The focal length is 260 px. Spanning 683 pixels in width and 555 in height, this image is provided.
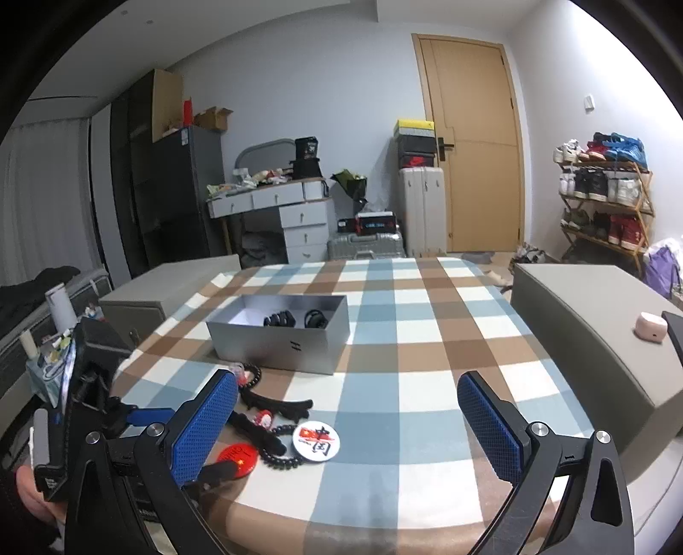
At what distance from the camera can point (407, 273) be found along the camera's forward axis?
0.61 m

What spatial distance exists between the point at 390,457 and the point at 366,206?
1809 mm

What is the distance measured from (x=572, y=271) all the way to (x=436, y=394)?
43.0 cm

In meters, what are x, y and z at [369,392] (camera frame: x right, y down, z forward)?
(0.022, 0.107, 0.277)

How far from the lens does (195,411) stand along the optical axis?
71 mm

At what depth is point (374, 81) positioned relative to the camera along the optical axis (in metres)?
1.68

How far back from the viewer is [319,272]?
0.68m

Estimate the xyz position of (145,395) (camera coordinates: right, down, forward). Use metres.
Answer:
(-0.288, 0.142, 0.269)

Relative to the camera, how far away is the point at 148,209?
1891mm

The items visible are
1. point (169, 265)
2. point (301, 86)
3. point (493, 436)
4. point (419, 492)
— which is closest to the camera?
point (493, 436)

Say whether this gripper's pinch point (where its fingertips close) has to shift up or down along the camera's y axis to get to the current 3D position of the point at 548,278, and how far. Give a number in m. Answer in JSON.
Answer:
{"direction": "up", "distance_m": 0.068}

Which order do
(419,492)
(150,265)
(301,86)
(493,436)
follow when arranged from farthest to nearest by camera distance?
(150,265)
(301,86)
(419,492)
(493,436)

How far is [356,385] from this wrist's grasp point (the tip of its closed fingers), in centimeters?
17.3

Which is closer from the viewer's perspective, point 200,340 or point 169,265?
point 200,340

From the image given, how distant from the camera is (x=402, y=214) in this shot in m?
1.78

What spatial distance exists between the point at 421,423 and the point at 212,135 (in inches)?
102.90

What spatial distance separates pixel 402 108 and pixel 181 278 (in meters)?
2.11

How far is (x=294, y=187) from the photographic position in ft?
5.56

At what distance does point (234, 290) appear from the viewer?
0.62 meters

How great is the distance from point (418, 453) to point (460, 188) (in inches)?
90.30

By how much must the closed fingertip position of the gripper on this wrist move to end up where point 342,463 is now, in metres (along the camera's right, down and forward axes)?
(-0.006, 0.109, 0.065)

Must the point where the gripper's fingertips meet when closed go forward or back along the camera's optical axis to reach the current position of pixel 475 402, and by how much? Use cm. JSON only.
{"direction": "back", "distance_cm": 4.3}

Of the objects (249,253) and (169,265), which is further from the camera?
(249,253)

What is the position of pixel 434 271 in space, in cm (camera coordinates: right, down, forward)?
(20.5, -5.7, 60.9)

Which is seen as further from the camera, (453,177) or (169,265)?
(453,177)

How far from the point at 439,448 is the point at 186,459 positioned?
208 mm

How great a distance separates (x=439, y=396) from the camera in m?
0.26
